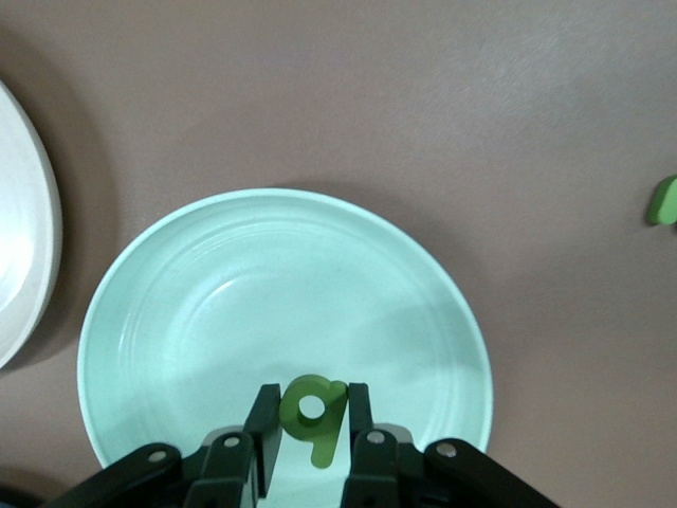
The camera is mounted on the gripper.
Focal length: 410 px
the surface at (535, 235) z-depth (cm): 20
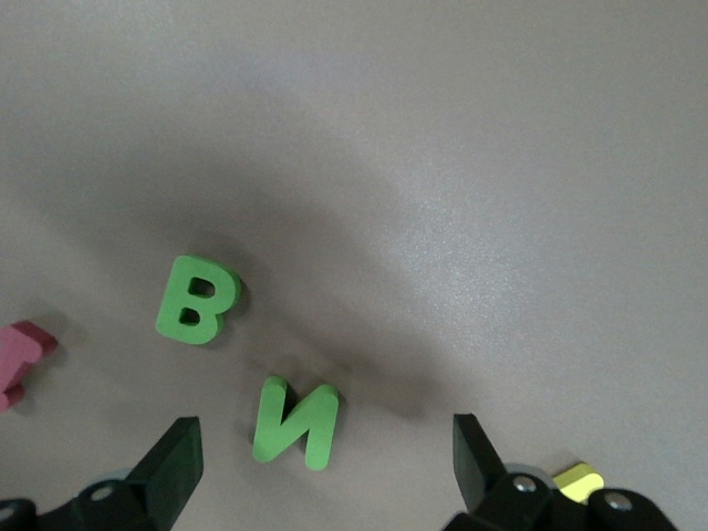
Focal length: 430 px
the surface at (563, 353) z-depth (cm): 17
